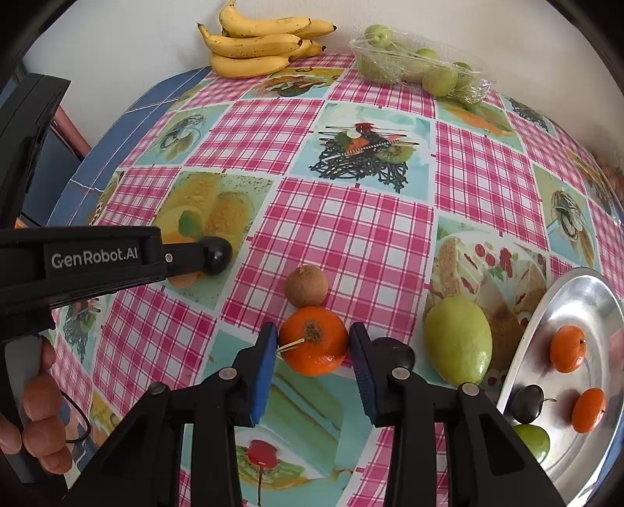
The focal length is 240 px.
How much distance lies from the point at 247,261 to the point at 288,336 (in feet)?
0.23

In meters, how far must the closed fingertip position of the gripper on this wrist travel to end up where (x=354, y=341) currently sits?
0.03

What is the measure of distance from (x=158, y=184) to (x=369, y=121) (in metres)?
0.23

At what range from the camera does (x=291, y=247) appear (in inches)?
6.42

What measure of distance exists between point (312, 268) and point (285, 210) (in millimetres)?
62

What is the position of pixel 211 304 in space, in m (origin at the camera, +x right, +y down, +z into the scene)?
(-0.069, 0.026, 0.156)

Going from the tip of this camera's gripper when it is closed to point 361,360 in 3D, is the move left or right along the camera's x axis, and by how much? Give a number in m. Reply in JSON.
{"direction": "right", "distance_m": 0.020}

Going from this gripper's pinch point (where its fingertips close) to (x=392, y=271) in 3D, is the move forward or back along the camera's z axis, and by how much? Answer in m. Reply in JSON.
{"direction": "forward", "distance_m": 0.019}

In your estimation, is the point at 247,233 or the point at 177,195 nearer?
the point at 247,233

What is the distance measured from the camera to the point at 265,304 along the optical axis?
0.15 m

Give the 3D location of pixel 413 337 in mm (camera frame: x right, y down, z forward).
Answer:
(62, 42, 131)

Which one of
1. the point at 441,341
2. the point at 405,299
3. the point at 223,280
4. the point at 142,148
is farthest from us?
the point at 142,148

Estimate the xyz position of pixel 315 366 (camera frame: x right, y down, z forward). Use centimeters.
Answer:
(0.2, 4.8, 11.1)

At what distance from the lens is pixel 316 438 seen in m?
0.12

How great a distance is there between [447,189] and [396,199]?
0.162ft

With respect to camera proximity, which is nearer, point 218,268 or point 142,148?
point 218,268

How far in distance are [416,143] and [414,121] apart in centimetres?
3.9

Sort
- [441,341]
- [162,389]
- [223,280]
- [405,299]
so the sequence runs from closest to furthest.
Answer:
1. [162,389]
2. [441,341]
3. [405,299]
4. [223,280]

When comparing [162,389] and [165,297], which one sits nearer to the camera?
[162,389]

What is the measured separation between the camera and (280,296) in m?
0.15

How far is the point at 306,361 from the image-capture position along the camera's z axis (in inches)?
4.35

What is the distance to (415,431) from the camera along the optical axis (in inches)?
1.94

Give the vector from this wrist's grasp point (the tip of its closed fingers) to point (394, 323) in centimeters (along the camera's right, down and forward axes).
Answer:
(5.0, -0.3, 0.7)

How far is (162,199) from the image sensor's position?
20.5 cm

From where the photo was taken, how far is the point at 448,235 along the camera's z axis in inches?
5.89

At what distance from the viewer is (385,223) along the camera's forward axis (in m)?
0.16

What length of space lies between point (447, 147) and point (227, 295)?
232 mm
